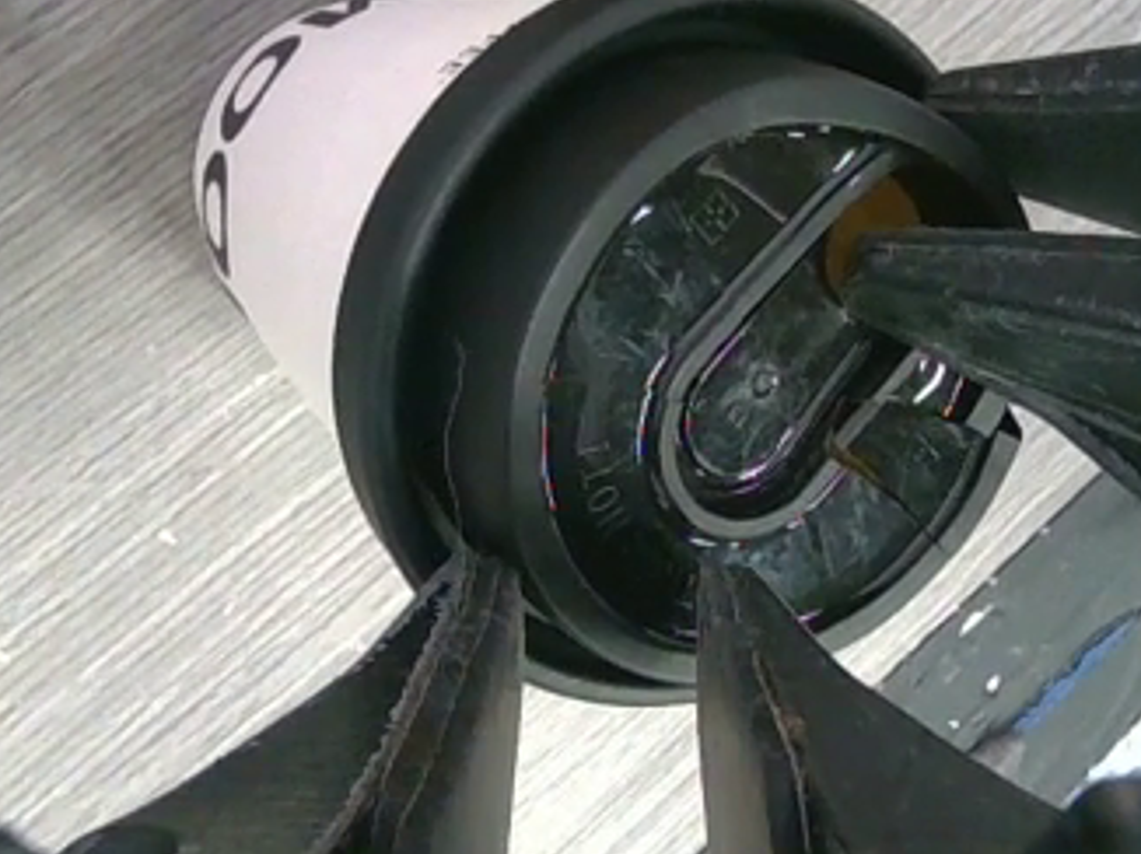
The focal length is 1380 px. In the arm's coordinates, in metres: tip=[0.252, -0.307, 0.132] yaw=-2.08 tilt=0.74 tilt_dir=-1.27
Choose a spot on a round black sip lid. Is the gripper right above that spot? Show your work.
Round black sip lid: pixel (631, 379)
Spot straight below the gripper: (598, 574)
Offset right in the image ≈ 0.004 m
Offset up in the image ≈ 0.022 m
Image right, in the arm's axes = (cos(yaw), sin(yaw)) = (cos(-2.08), sin(-2.08)) = (-0.487, -0.873)
Image up, in the arm's axes = (-sin(yaw), cos(yaw)) = (0.873, -0.487)
Move = offset right × image right + offset up × image up = 0.004 × (-0.487, -0.873) + 0.022 × (0.873, -0.487) = (0.017, -0.014) m
Goal = tip + move = (0.252, -0.307) + (0.017, -0.014) = (0.269, -0.321) m
Length of the move = √(0.017² + (-0.014)²) = 0.022 m
Lined up (within 0.02 m)? 0.022 ≥ 0.02, so no
